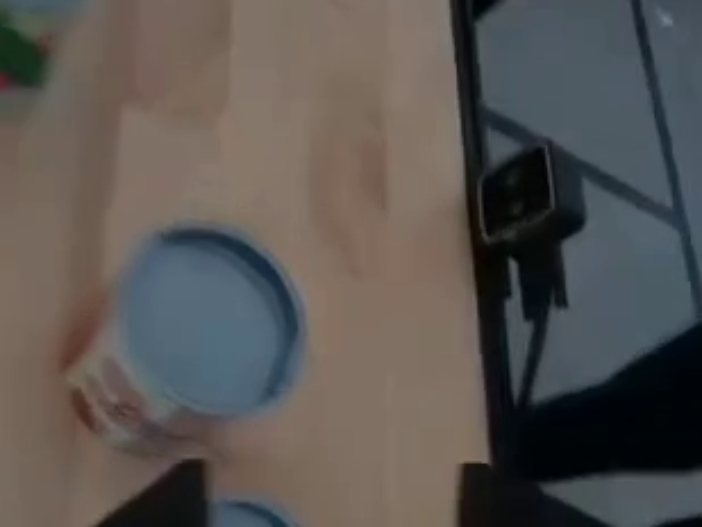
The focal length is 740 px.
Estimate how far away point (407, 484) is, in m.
0.325
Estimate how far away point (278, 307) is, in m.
0.249
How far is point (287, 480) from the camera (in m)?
0.293
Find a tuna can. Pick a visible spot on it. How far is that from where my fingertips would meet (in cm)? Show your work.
Where the fingertips would meet: at (345, 499), depth ≈ 11.0 cm
Tuna can: at (189, 344), depth ≈ 23.0 cm
Ahead = object depth - fingertip depth = 23.0 - 11.0 = 12.0 cm
Right of the fingertips ≈ -3.7 cm
Down from the fingertips ≈ -2.7 cm
Distance = √(ahead² + right² + down²) = √(12.0² + (-3.7)² + (-2.7)²) = 12.8 cm
